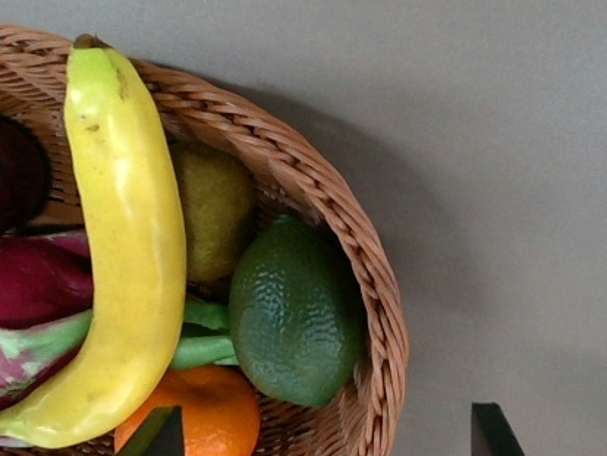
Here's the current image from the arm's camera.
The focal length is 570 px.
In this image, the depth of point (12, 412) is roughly eleven inches.
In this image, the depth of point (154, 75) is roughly ten inches.
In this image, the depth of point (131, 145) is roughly nine inches.
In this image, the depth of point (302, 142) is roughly ten inches.
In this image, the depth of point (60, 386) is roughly eleven inches.
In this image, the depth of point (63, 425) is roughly eleven inches.
